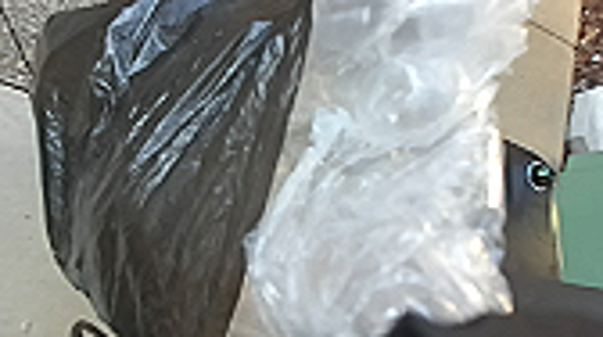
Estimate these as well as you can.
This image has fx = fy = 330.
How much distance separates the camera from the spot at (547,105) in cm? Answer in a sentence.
The camera is 104.6 cm from the spot at (547,105).
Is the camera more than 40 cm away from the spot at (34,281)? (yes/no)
yes
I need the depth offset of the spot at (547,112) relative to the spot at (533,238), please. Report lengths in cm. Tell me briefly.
About 48.2 cm further away.
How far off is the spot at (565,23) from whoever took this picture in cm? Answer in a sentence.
The spot at (565,23) sits about 112.4 cm away.
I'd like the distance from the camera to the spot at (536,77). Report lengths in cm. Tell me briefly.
About 105.0 cm from the camera.
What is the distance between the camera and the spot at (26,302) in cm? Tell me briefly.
About 59.9 cm.
